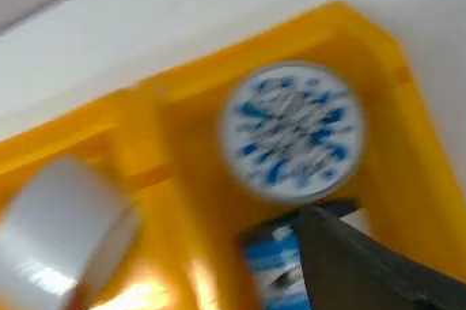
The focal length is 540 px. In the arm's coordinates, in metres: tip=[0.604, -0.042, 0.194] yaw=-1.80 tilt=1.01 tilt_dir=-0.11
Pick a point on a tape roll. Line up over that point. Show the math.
Tape roll: at (65, 234)
Spot straight below the gripper: (189, 218)
Gap right in the image ≈ -0.056 m
Gap up in the image ≈ -0.008 m
Image right, in the arm's axes = (cos(yaw), sin(yaw)) = (cos(-1.80), sin(-1.80)) = (-0.227, -0.974)
Image up, in the arm's axes = (-sin(yaw), cos(yaw)) = (0.974, -0.227)
Move = gap right · image right + gap up · image up = -0.056 · (-0.227, -0.974) + (-0.008) · (0.974, -0.227) = (0.005, 0.056) m
Target = tip + move = (0.604, -0.042) + (0.005, 0.056) = (0.609, 0.014) m
Distance to move = √(0.005² + 0.056²) = 0.056 m
Lined up before the move (within 0.02 m)? 0.056 ≥ 0.02, so no
